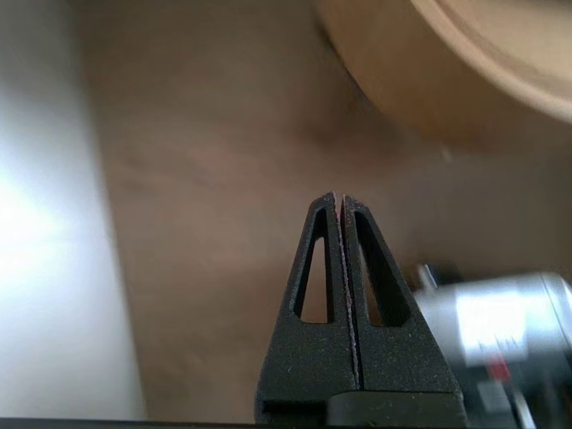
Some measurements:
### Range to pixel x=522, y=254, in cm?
Around 36.5 cm.

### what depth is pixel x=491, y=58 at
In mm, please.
Its depth is about 244 mm.

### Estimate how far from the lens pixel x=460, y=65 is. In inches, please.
Estimated at 9.9 in.

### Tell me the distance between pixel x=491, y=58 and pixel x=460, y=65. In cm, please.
I'd say 1.9 cm.

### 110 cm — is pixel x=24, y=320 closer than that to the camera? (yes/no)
Yes.

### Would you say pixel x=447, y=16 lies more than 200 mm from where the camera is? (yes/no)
Yes.

